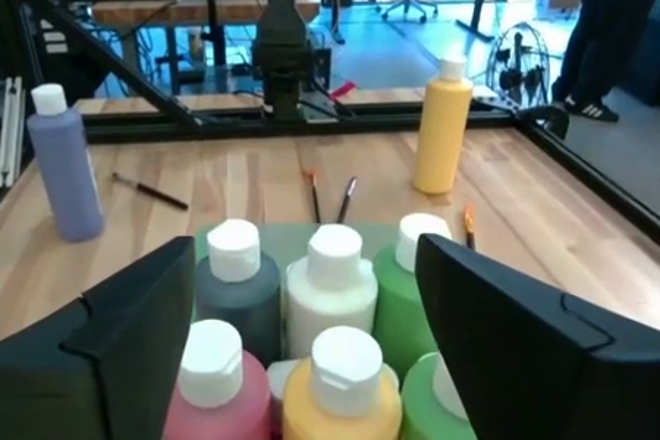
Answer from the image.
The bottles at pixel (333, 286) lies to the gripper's right.
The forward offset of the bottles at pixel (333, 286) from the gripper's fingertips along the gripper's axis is 11 cm.
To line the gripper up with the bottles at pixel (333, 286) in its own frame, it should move 2 cm right and 8 cm down.
